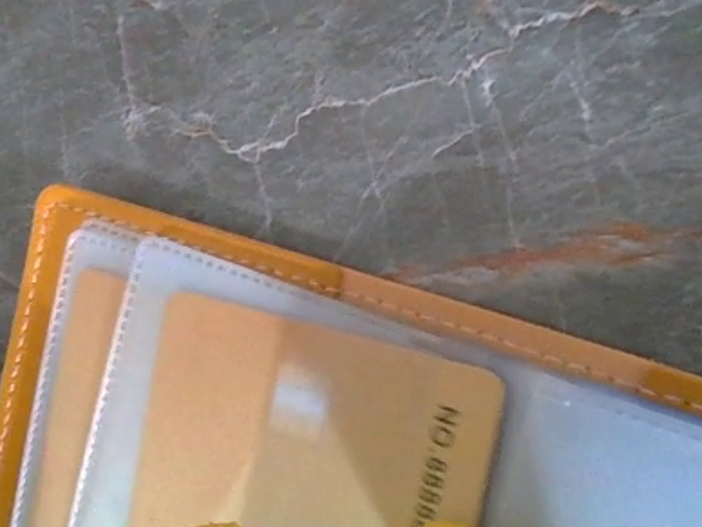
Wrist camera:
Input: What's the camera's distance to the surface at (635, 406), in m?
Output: 0.088 metres
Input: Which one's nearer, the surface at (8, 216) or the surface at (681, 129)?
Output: The surface at (681, 129)
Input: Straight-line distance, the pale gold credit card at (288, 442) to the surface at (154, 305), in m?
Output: 0.031 metres
